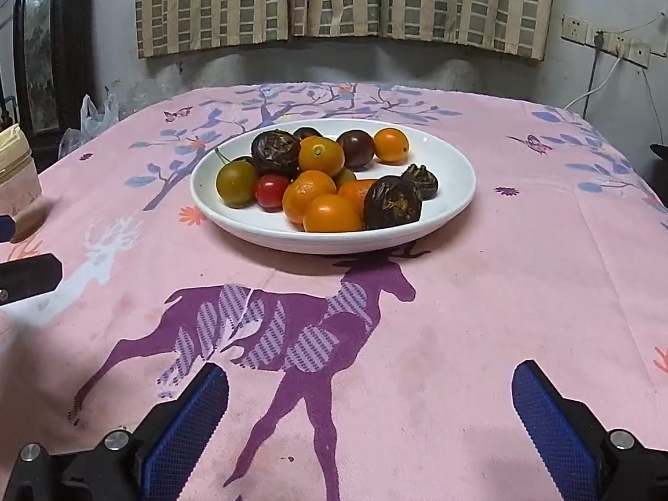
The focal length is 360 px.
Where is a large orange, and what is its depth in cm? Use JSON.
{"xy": [309, 185], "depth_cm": 25.0}
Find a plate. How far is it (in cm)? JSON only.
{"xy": [270, 230], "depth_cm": 21.4}
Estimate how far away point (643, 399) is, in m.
0.152
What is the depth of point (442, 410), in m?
0.163
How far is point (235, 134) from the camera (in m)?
0.453
